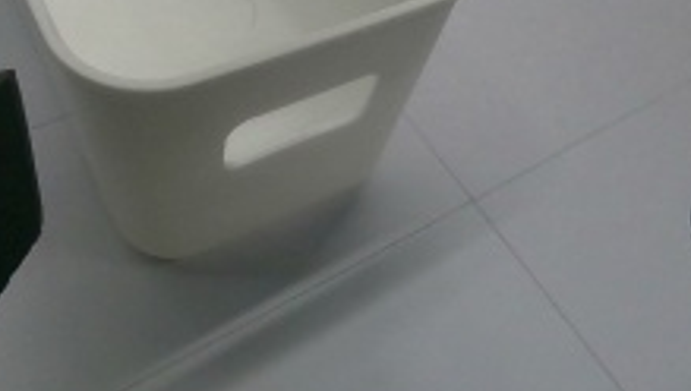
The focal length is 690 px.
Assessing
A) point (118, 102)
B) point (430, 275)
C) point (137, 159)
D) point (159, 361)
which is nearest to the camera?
point (118, 102)

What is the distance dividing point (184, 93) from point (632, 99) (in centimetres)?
20.0

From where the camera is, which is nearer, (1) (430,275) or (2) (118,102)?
(2) (118,102)

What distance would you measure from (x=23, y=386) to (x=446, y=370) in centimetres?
11.8

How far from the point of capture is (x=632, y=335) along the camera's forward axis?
21.9 cm

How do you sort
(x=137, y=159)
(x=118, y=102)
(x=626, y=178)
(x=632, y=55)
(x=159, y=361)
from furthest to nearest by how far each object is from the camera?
(x=632, y=55) > (x=626, y=178) > (x=159, y=361) > (x=137, y=159) > (x=118, y=102)

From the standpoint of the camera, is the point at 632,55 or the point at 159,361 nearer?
the point at 159,361

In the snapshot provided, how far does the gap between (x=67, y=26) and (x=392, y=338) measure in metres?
0.16

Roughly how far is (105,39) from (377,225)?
0.12 metres

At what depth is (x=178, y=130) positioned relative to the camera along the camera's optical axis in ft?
0.46

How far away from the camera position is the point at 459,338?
0.21 m

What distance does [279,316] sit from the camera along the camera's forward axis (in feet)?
0.67

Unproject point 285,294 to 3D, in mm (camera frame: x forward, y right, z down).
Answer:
(208, -18, 30)

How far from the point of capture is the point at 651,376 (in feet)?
0.70

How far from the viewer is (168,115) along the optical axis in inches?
5.23

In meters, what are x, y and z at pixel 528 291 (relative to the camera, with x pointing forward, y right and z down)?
(0.221, 0.058, 0.030)

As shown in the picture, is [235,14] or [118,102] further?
[235,14]

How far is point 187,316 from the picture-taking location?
0.656 ft

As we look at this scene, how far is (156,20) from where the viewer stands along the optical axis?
25.1cm

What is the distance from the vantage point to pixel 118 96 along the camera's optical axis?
0.411ft

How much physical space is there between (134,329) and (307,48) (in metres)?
0.10

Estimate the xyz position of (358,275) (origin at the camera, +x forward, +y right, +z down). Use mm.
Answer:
(214, 4, 25)

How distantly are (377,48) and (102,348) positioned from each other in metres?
0.11
